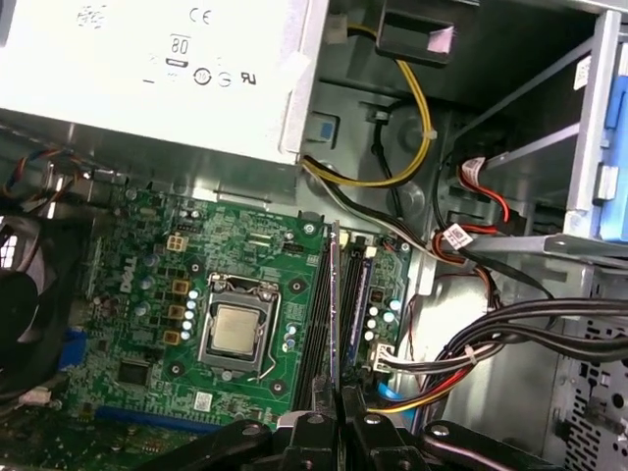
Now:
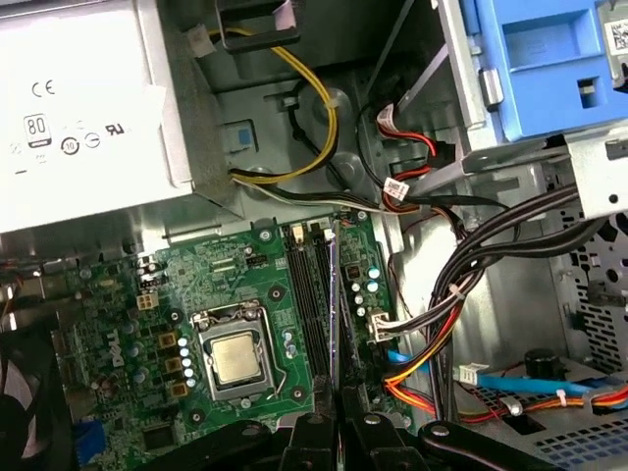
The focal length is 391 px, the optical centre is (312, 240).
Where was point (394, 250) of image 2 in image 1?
[420, 292]
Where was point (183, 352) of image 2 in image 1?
[189, 304]
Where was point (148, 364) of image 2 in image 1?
[152, 302]
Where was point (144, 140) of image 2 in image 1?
[271, 99]
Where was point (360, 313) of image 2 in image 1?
[367, 337]
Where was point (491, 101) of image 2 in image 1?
[599, 195]
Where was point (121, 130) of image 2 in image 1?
[253, 81]
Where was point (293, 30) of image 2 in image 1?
[444, 56]
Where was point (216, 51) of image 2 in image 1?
[346, 44]
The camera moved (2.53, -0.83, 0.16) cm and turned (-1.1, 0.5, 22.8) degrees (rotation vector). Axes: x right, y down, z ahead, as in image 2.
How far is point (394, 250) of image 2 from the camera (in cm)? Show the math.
In image 1: (420, 292)
Lens distortion: small
With the camera's turn undone = (420, 292) rotated by (1.1, -0.5, -22.8) degrees = (426, 239)
Shift in x = 426 - 394 = 32 px
Pixels from centre = 426 - 312 = 114 px
Depth = (focal length * move right - pixels from centre * move ahead) / shift = (391 * 2.53 - 114 * 0.16) / 32 = (989.23 - 18.24) / 32 = 970.99 / 32 = 30.3 cm
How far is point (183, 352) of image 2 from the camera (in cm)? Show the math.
In image 1: (189, 304)
Lens distortion: small
With the camera's turn undone = (189, 304) rotated by (1.1, -0.5, -22.8) degrees = (219, 340)
Shift in x = 219 - 183 = 36 px
Pixels from centre = 219 - 312 = -93 px
Depth = (focal length * move right - pixels from centre * move ahead) / shift = (391 * 2.53 - (-93) * 0.16) / 36 = (989.23 - (-14.88)) / 36 = 1004.11 / 36 = 27.9 cm
